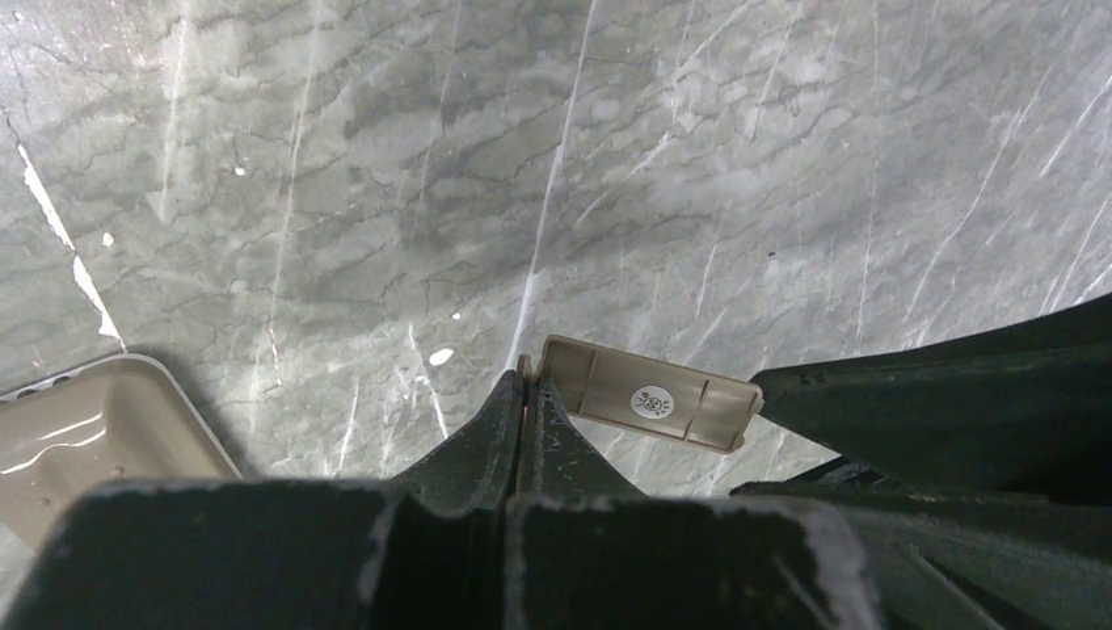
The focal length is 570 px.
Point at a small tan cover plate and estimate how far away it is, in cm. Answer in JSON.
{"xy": [643, 394], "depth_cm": 14.6}
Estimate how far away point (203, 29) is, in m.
0.135
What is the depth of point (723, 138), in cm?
20.6
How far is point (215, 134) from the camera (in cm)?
14.4
